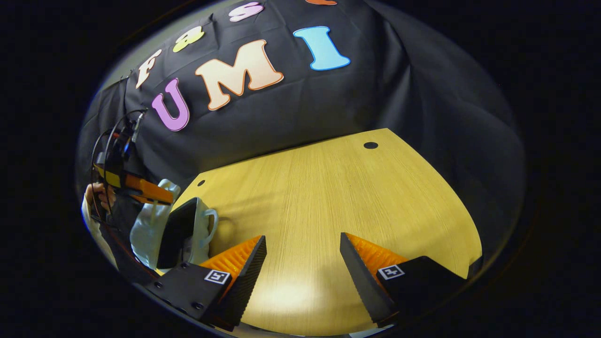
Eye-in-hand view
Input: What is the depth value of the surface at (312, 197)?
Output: 40 cm
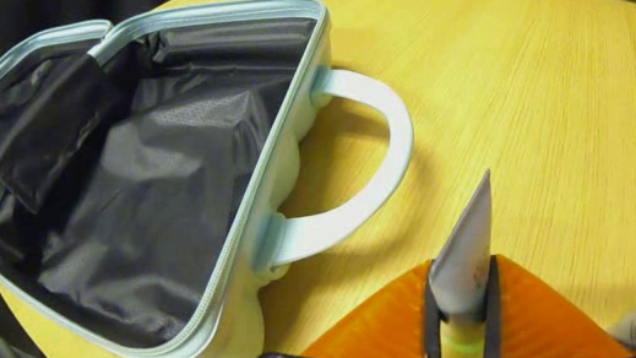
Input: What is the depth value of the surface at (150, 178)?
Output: 27 cm
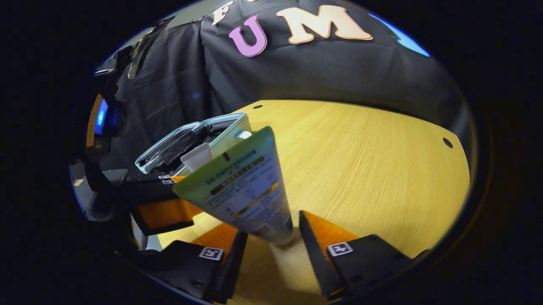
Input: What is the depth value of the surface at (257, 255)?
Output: 14 cm
